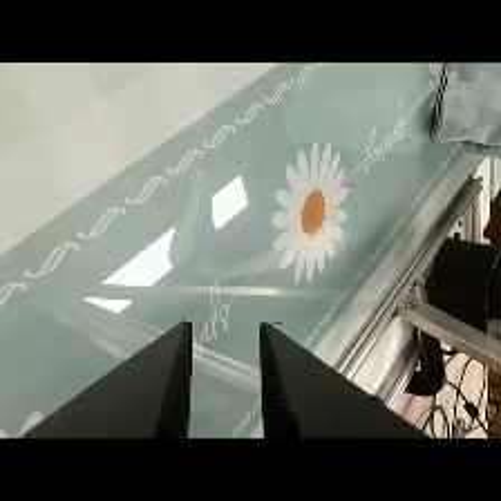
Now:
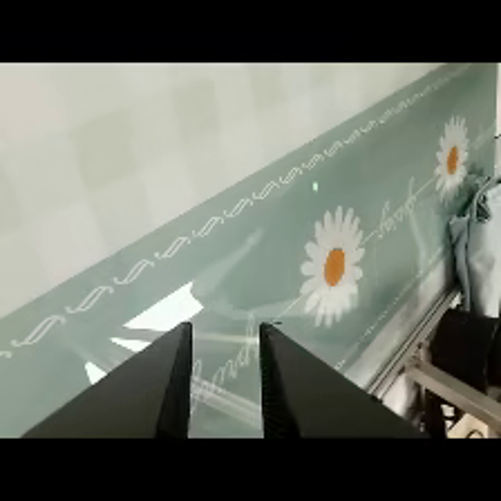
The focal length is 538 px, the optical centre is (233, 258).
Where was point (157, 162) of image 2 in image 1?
[68, 117]
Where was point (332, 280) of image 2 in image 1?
[311, 228]
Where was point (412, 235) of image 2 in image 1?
[403, 165]
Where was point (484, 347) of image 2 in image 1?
[484, 281]
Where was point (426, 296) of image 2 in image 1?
[420, 229]
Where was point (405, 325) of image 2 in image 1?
[399, 263]
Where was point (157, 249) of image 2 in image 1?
[84, 225]
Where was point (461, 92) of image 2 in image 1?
out of view
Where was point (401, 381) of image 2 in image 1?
[396, 322]
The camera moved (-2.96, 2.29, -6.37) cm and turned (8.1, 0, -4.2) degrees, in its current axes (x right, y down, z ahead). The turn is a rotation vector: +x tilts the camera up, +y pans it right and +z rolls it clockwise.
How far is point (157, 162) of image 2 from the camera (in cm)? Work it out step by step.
Same point in image 1: (68, 117)
Lens distortion: small
With the camera's turn undone = (68, 117) rotated by (-8.1, 0, 4.2) degrees = (80, 185)
Parallax in x = 80 - 157 = -77 px
Pixels from centre = 80 - 233 = -153 px
Depth = (focal length * move right - pixels from centre * move ahead) / parallax = (538 * (-2.96) - (-153) * (-6.37)) / (-77) = (-1592.48 - 974.61) / (-77) = -2567.09 / (-77) = 33.3 cm
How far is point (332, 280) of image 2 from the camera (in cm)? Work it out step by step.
Same point in image 1: (311, 228)
Lens distortion: small
With the camera's turn undone = (311, 228) rotated by (-8.1, 0, 4.2) degrees = (310, 310)
Parallax in y = 310 - 280 = 30 px
Pixels from centre = 310 - 258 = 52 px
Depth = (focal length * move down - pixels from centre * move ahead) / parallax = (538 * 2.29 - 52 * (-6.37)) / 30 = (1232.02 - (-331.24)) / 30 = 1563.26 / 30 = 52.1 cm
